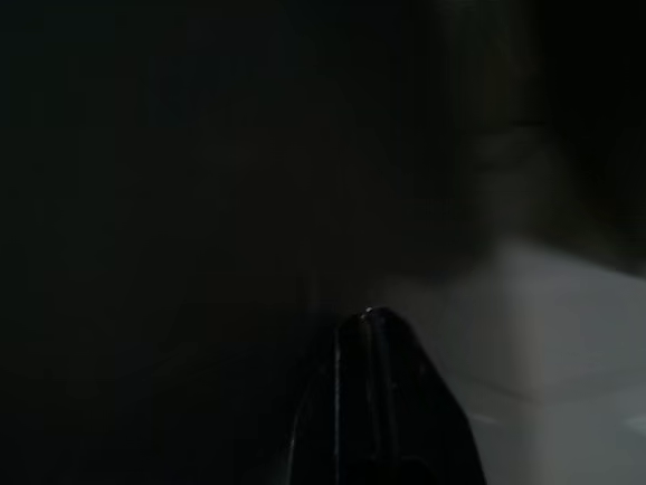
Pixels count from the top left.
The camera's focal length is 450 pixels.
distance from the spot at (595, 163) to the spot at (629, 256)? Measure in millimetres. Digits only. 183
Is the spot at (630, 169) more distant from the camera than 2000 mm? (Y/N) N
Which of these two is further from the camera: the spot at (402, 449), the spot at (629, 256)? spot at (629, 256)
The spot at (614, 139) is how far from the camera? Measure in millimetres. Digits only. 788
In the actual world, the spot at (402, 449) is how far from the spot at (615, 302)? Measure in millimetres. Digits only. 941
I'd like the distance from the camera to the spot at (595, 163). Measure in millimetres. Digits only. 802
The spot at (387, 422) is how far from the spot at (630, 169)? Measure in millimetres. Digits only. 906
